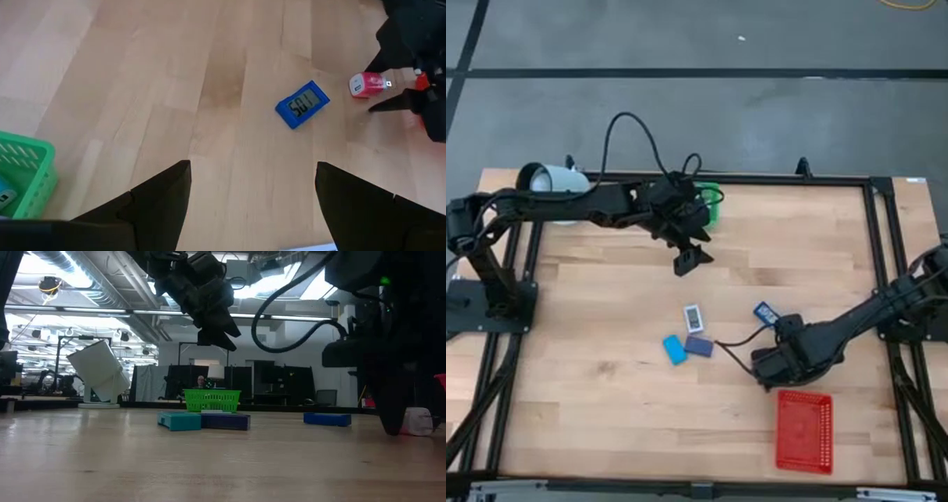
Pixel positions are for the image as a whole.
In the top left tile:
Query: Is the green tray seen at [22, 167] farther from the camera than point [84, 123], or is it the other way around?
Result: point [84, 123]
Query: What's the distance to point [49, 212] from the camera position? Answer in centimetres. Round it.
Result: 21cm
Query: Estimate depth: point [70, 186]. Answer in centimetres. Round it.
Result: 22cm
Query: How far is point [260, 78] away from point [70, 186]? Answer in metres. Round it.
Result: 0.23m
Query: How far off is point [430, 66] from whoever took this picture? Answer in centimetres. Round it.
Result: 23cm
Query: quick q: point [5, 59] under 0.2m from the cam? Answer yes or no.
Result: no
